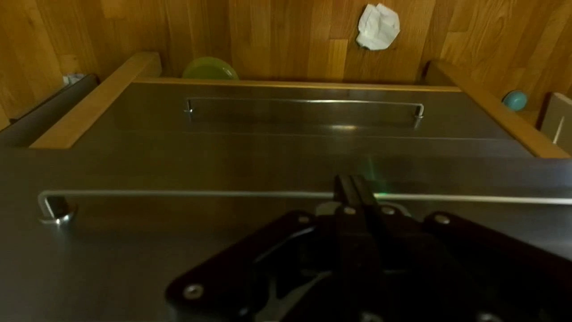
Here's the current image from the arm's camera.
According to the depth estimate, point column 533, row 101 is 1069 mm from the camera.
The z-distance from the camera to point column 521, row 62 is 996 mm.
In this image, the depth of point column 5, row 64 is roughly 976 mm.
